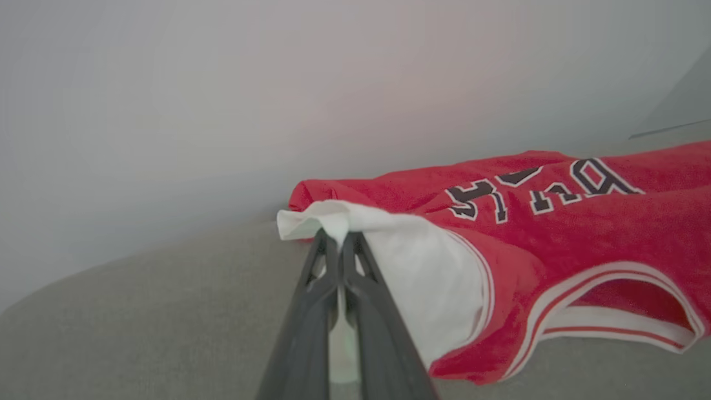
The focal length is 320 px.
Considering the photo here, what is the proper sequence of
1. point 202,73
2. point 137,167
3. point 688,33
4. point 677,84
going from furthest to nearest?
point 677,84, point 688,33, point 137,167, point 202,73

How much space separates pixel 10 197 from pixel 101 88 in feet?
0.632

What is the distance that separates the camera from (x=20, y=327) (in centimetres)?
25.1

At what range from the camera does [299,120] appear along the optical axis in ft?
1.167

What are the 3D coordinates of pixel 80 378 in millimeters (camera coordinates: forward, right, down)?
(228, -208, 136)

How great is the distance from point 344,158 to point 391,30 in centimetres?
16.4

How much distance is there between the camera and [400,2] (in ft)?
0.952

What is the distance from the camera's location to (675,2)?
0.374 metres

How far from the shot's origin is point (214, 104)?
12.33 inches

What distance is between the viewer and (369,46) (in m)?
0.314

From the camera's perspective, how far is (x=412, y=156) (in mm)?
449

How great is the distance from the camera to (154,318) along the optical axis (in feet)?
0.845

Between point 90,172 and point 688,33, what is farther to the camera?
point 688,33

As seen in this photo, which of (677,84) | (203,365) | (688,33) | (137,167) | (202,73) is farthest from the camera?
(677,84)

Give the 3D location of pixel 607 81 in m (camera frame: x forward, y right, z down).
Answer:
(0.447, 0.352, -0.166)

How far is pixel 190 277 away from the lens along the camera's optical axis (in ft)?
0.931

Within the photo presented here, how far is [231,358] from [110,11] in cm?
28.7

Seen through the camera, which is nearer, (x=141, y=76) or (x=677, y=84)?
(x=141, y=76)

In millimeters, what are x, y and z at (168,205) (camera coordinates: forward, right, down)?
(394, -238, 7)

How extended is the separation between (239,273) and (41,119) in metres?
0.239

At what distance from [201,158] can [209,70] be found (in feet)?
0.359

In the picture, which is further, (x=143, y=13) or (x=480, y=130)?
(x=480, y=130)

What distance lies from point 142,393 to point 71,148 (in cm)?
25.1
